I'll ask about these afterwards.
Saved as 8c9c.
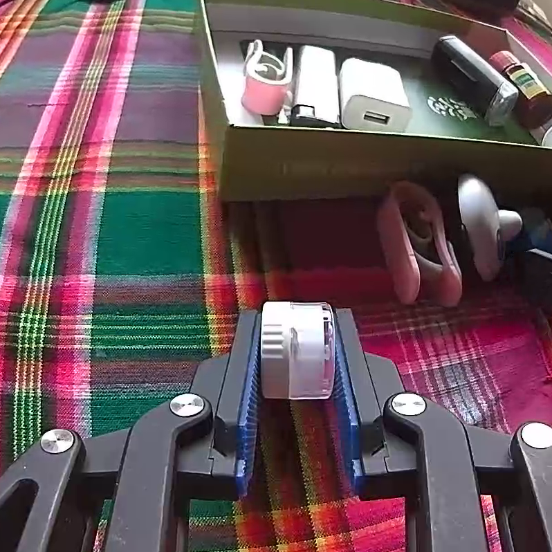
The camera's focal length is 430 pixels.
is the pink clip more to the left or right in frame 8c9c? right
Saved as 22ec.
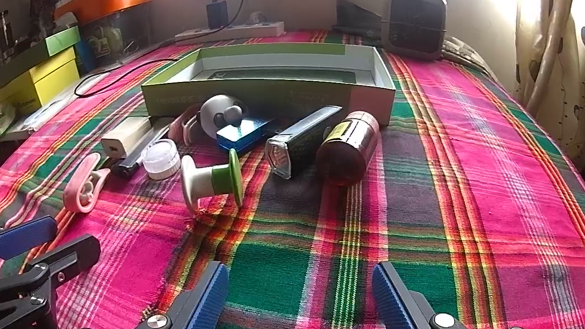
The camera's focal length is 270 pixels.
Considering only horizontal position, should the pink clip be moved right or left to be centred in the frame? right
